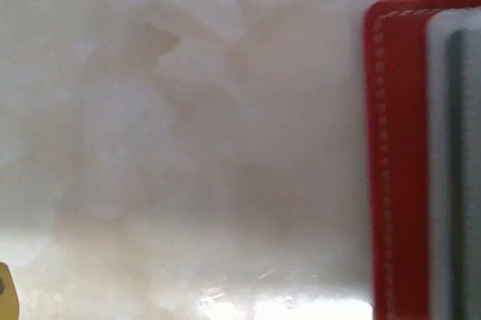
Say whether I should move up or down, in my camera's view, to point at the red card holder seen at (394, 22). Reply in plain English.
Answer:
Going by the hand-eye camera, the hand must shift toward the red card holder seen at (394, 22) up.
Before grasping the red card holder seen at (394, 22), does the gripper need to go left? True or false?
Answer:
false
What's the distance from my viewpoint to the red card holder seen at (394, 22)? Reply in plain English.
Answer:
The red card holder seen at (394, 22) is at a depth of 111 millimetres.
